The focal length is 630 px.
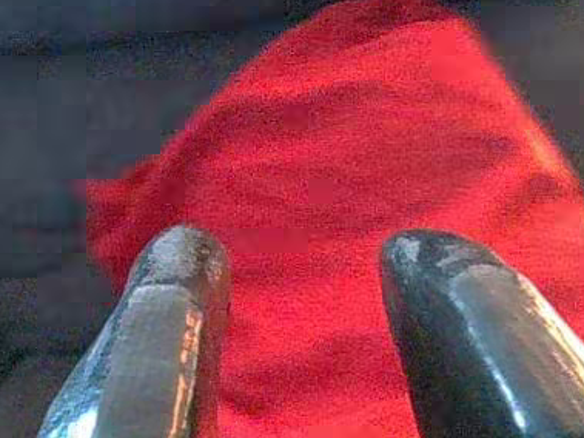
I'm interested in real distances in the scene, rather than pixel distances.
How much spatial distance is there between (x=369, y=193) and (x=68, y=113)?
295 millimetres

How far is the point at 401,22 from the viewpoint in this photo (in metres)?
0.53

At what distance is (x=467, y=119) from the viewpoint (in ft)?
1.53

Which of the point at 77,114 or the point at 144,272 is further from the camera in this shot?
the point at 77,114

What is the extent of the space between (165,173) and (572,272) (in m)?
0.31

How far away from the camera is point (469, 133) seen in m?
0.46

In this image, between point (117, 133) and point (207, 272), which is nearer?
point (207, 272)

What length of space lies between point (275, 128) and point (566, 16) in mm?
274

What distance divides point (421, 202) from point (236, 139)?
0.15m

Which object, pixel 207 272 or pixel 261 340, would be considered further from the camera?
pixel 261 340

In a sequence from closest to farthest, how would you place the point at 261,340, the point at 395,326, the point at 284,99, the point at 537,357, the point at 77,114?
the point at 537,357 → the point at 395,326 → the point at 261,340 → the point at 284,99 → the point at 77,114

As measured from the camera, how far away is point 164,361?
0.06 metres

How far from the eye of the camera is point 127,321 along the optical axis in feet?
0.22

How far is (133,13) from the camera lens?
0.55 metres

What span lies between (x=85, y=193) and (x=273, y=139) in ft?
0.65

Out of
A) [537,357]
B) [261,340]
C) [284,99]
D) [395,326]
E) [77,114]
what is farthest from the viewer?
[77,114]

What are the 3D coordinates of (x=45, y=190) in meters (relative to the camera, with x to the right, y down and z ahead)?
(-0.236, -0.027, 0.581)

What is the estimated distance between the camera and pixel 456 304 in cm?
7.2

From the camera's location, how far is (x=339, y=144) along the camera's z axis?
18.88 inches

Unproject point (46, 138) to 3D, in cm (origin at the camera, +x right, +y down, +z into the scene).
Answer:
(-23.2, -7.7, 57.5)

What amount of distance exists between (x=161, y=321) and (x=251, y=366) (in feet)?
1.22

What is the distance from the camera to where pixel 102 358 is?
0.06 metres

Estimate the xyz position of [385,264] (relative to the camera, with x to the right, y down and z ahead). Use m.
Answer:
(0.015, 0.007, 0.100)
